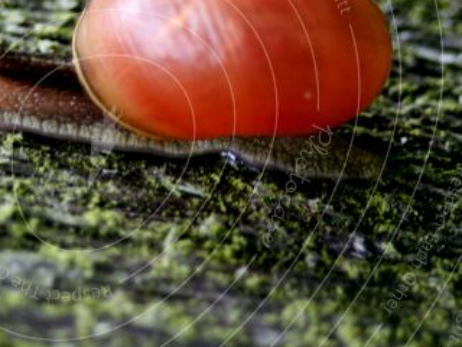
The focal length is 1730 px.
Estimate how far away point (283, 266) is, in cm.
10.3
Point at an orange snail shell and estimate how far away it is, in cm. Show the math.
Location: (233, 35)
Edges: (74, 44), (386, 29)
Size in the image = √((386 - 74)² + (44 - 29)²) = 312 px
Real size ≈ 1.9 cm
Depth = focal length × real size / size in the image = 1730 × 1.9 / 312 = 10.5 cm
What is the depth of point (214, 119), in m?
0.106
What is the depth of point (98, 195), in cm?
10.5
